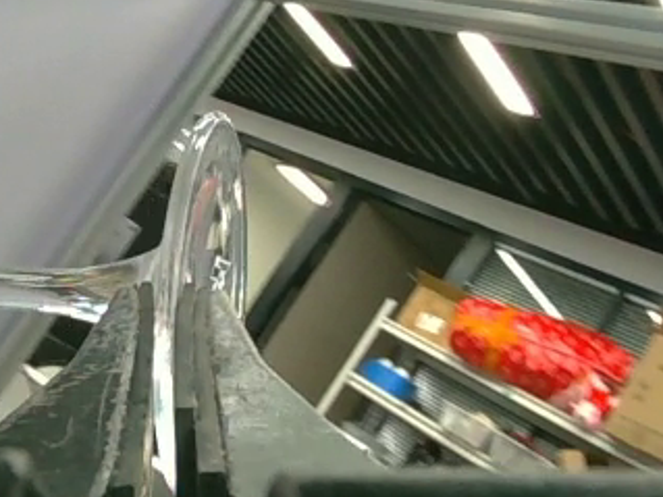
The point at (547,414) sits 3.565 m from the camera.
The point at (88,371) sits 0.101 m from the camera.
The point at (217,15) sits 0.905 m from the camera.
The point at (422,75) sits 3.905 m from the camera.
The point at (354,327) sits 4.344 m from the camera.
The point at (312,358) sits 4.267 m from the camera.
